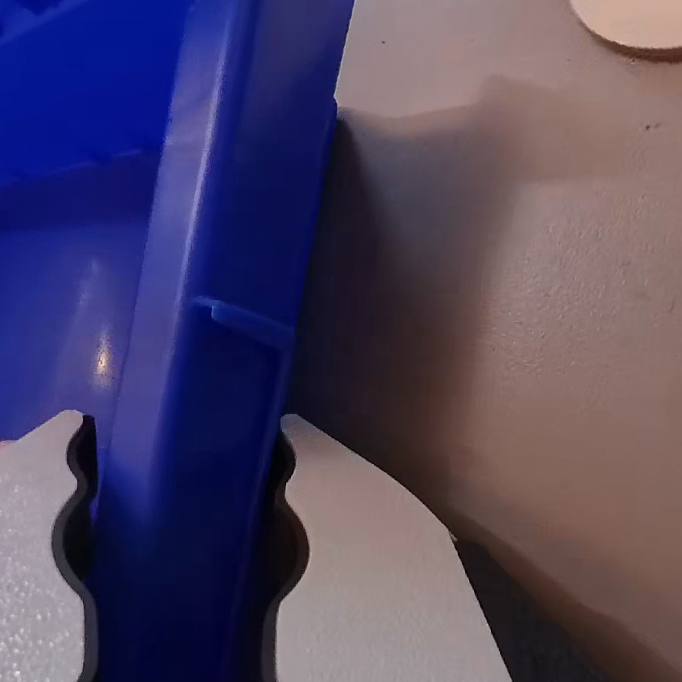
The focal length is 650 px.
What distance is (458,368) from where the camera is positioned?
13.2 centimetres

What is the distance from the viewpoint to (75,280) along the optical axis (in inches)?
7.82

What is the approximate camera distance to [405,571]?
0.288 ft

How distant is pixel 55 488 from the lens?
9.2cm

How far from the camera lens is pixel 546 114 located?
0.135m
